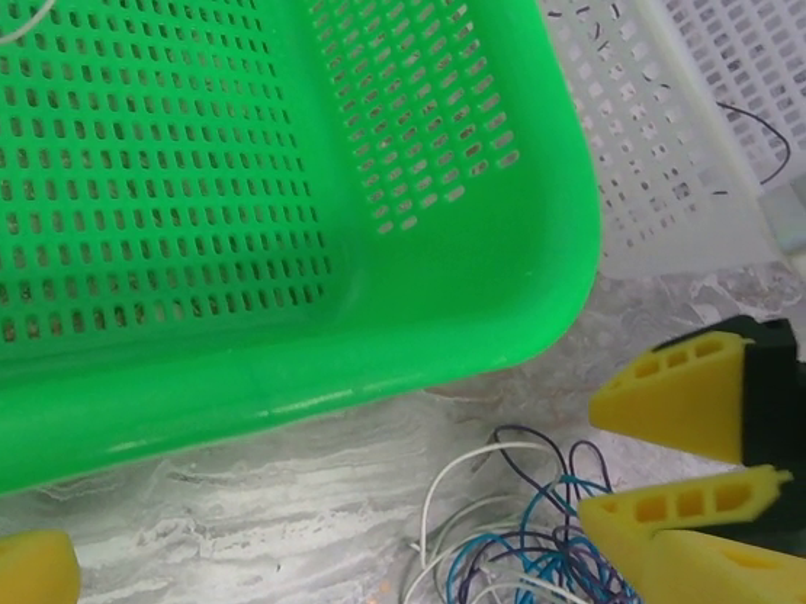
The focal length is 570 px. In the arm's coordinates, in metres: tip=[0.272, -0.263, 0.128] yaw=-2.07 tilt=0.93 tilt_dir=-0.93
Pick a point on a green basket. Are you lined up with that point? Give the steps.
Green basket: at (177, 224)
Spot straight below the gripper: (189, 566)
Gap right in the picture ≈ -0.019 m
Gap up in the picture ≈ 0.118 m
Picture right, in the arm's axes = (cos(yaw), sin(yaw)) = (cos(-2.07), sin(-2.07)) = (-0.479, -0.878)
Picture up, in the arm's axes = (-sin(yaw), cos(yaw)) = (0.878, -0.479)
Move = gap right × picture right + gap up × picture up = -0.019 × (-0.479, -0.878) + 0.118 × (0.878, -0.479) = (0.113, -0.040) m
Target = tip + move = (0.272, -0.263) + (0.113, -0.040) = (0.385, -0.303) m
Length of the move = √(0.113² + (-0.040)²) = 0.120 m
Lined up (within 0.02 m)? 0.120 ≥ 0.02, so no
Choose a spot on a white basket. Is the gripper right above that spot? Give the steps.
White basket: at (652, 66)
Spot straight below the gripper: (189, 566)
Gap right in the picture ≈ 0.148 m
Gap up in the picture ≈ 0.197 m
Picture right, in the arm's axes = (cos(yaw), sin(yaw)) = (cos(-2.07), sin(-2.07)) = (-0.479, -0.878)
Picture up, in the arm's axes = (-sin(yaw), cos(yaw)) = (0.878, -0.479)
Move = gap right × picture right + gap up × picture up = 0.148 × (-0.479, -0.878) + 0.197 × (0.878, -0.479) = (0.102, -0.224) m
Target = tip + move = (0.272, -0.263) + (0.102, -0.224) = (0.374, -0.487) m
Length of the move = √(0.102² + (-0.224)²) = 0.246 m
Lined up (within 0.02 m)? 0.246 ≥ 0.02, so no
